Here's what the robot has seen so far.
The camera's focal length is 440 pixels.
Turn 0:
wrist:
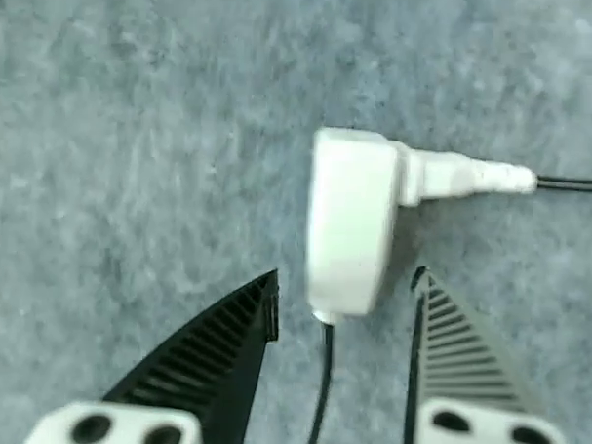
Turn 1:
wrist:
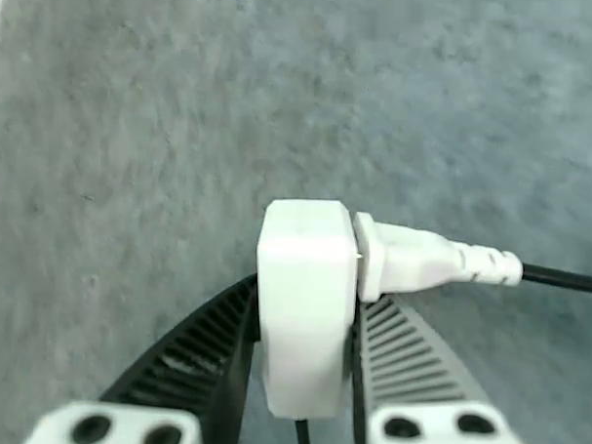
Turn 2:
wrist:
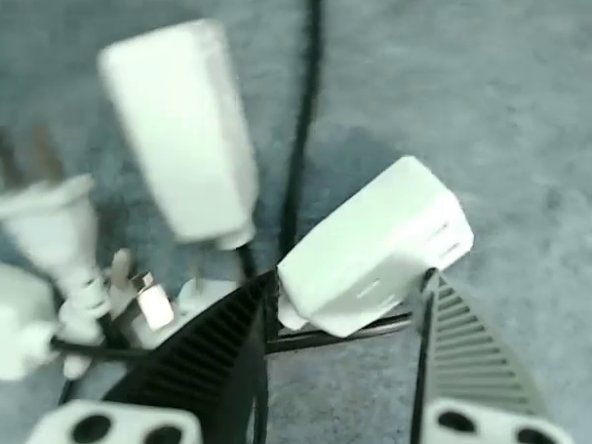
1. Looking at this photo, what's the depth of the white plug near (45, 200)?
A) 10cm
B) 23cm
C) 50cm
A) 10cm
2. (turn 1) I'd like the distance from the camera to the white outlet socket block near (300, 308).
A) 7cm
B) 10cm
B) 10cm
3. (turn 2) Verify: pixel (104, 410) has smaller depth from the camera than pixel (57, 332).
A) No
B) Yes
B) Yes
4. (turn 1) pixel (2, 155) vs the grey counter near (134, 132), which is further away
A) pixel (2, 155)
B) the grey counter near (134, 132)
A) pixel (2, 155)
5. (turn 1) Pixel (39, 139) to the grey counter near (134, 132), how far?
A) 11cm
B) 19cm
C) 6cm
C) 6cm
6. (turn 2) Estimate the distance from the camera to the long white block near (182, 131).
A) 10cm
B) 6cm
A) 10cm
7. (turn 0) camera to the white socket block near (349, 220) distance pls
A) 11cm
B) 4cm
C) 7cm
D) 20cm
A) 11cm
